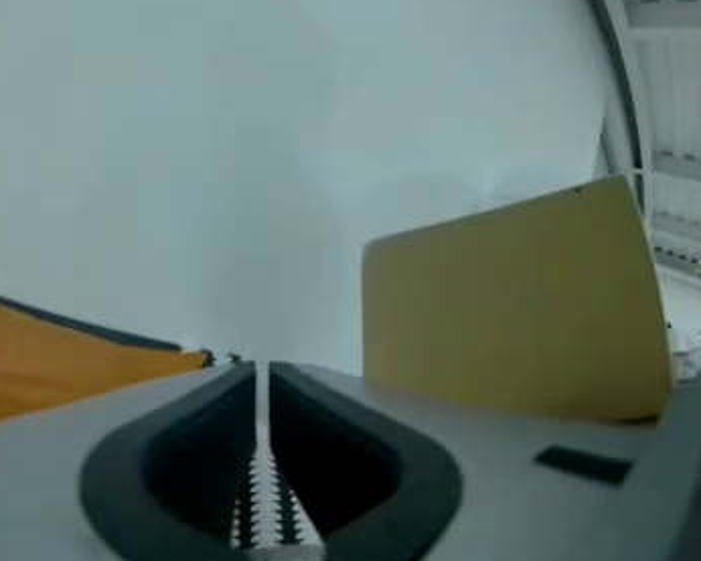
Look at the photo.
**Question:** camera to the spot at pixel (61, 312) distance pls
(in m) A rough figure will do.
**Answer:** 0.38 m from the camera.

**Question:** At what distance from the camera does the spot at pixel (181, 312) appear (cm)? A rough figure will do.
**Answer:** Around 52 cm.

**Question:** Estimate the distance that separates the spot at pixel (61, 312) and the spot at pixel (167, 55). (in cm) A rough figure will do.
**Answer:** Around 48 cm.

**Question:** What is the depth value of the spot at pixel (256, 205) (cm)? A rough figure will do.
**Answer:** Depth: 52 cm.

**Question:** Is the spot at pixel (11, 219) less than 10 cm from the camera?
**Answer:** No.

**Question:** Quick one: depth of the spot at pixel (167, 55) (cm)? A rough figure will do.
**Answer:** Roughly 33 cm from the viewpoint.

